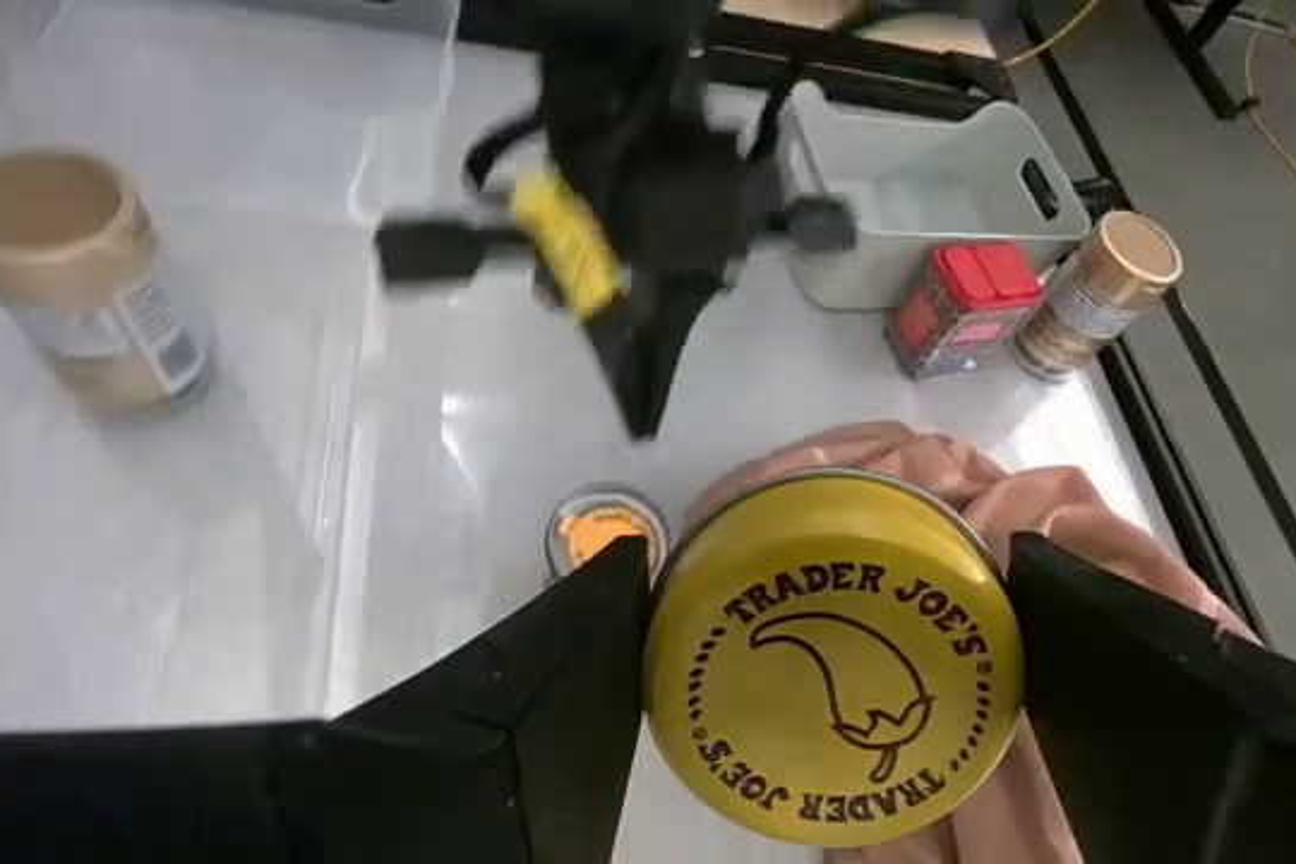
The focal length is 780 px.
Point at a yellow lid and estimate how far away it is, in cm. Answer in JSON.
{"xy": [834, 656], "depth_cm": 9.3}
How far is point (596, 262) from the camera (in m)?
0.262
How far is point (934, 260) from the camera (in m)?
0.473
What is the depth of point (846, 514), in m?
0.092
